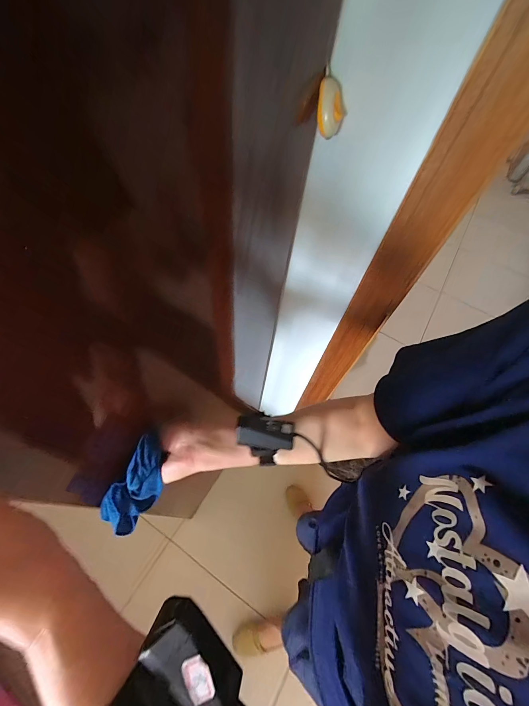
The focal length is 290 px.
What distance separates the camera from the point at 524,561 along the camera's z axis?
0.154 m

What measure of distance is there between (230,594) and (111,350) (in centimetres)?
104.3

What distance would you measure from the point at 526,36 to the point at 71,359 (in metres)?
1.257

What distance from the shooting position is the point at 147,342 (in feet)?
3.924

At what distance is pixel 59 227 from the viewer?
0.774 m

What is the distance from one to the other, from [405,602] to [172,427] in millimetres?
1275

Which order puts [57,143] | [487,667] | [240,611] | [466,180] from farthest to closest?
[240,611]
[57,143]
[466,180]
[487,667]

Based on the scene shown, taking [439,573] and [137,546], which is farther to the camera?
[137,546]

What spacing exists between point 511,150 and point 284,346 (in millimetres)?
544

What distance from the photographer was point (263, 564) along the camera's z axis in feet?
3.825

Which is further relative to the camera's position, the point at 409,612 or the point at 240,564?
the point at 240,564

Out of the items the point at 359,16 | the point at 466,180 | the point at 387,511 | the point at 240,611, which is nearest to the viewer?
the point at 359,16

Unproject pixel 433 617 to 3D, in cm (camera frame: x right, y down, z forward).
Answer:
(10.6, 16.6, 17.9)

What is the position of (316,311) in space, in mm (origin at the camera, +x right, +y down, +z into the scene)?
(116, -94, 641)

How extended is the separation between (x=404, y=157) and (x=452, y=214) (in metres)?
0.174

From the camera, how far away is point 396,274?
47.6 centimetres

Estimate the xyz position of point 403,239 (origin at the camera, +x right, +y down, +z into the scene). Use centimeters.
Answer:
(20.5, -16.7, 42.0)

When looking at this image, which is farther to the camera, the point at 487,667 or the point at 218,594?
the point at 218,594

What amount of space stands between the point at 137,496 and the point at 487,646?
35.9cm

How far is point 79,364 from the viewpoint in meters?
1.058

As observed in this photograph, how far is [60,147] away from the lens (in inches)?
24.50

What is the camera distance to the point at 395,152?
1.488 feet

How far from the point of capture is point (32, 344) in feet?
3.087
